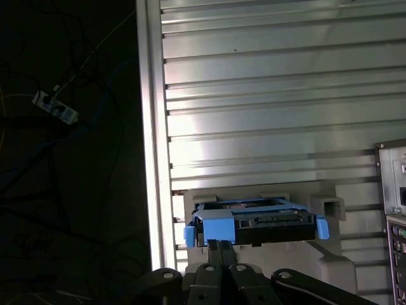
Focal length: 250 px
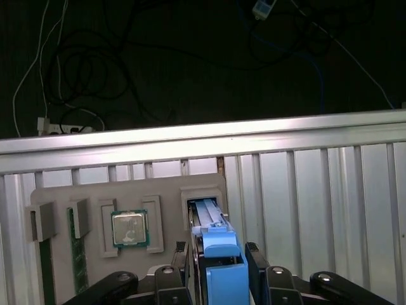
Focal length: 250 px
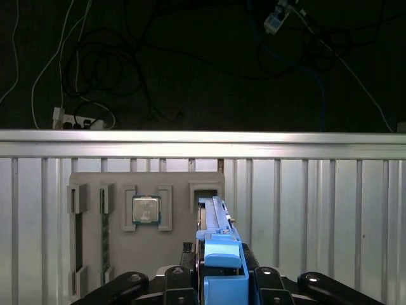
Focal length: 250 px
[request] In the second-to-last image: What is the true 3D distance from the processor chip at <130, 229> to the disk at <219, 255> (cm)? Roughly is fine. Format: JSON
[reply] {"estimate_cm": 15}
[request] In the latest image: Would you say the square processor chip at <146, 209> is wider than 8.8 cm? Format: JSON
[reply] {"estimate": false}
